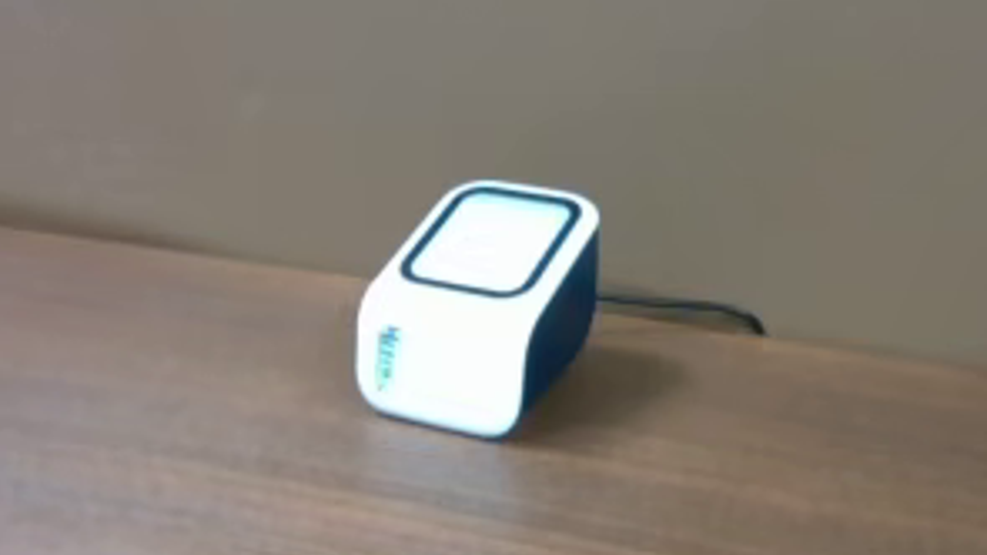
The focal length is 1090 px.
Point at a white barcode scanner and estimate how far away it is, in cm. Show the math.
Location: (480, 299)
Endpoints: (372, 281), (588, 329)
Span in the image = sqrt((588 - 372)^2 + (329 - 281)^2) = 221 px
Real span: about 10.8 cm
Depth = focal length * real span / span in the image = 1090 * 10.8 / 221 = 53.3 cm
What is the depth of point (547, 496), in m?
0.47
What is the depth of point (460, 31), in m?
0.60
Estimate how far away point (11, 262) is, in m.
0.69
